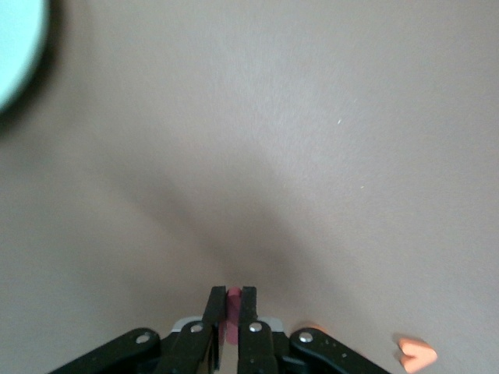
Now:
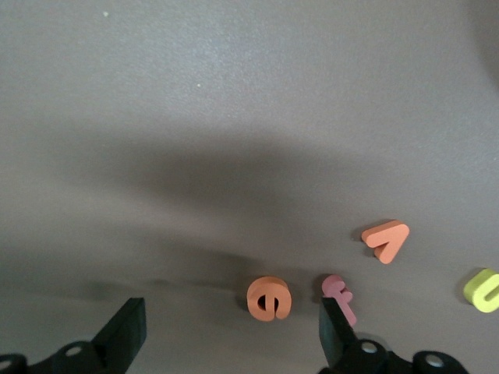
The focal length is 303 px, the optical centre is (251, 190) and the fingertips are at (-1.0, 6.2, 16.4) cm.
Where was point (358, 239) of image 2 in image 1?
[395, 341]
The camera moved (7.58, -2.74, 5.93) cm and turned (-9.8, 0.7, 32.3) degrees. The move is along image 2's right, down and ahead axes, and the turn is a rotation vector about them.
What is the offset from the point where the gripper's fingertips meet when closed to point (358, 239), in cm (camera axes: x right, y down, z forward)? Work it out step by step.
Match in image 1: (395, 341)
Lens distortion: small
Without the rotation = (395, 341) rotated by (9.8, -0.7, -32.3) degrees = (426, 191)
Shift in x = 426 - 358 = 68 px
Pixels from centre = 426 - 251 = 175 px
Depth = (focal length · move right - pixels from centre · move ahead) / shift = (303 · 7.58 - 175 · 5.93) / 68 = (2296.74 - 1037.75) / 68 = 1258.99 / 68 = 18.5 cm
Right of the camera = (x - centre x) · depth / focal length = (358 - 251) · 18.5 / 303 = 6.5 cm
Down from the camera = (y - centre y) · depth / focal length = (239 - 190) · 18.5 / 303 = 3.0 cm
Offset = (right, down, depth) - fingertips = (6.5, 3.0, 18.5) - (-1.0, 6.2, 16.4) = (7.5, -3.2, 2.1) cm
Between the fingers? no
